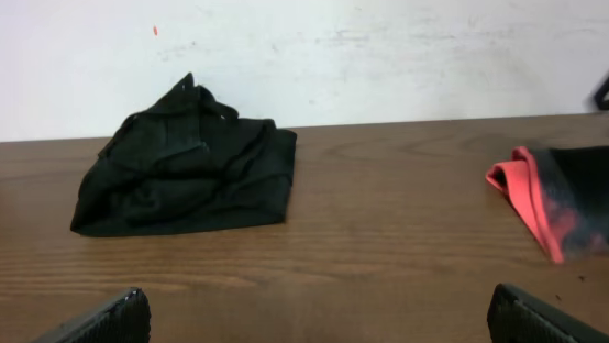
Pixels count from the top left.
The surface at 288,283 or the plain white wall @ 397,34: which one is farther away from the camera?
plain white wall @ 397,34
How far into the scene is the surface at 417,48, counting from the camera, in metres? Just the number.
0.568
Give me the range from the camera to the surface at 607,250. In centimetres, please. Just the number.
33.9
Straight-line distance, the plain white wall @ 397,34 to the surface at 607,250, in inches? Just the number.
15.5
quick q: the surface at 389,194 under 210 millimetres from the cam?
no
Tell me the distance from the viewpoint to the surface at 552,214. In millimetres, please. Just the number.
362
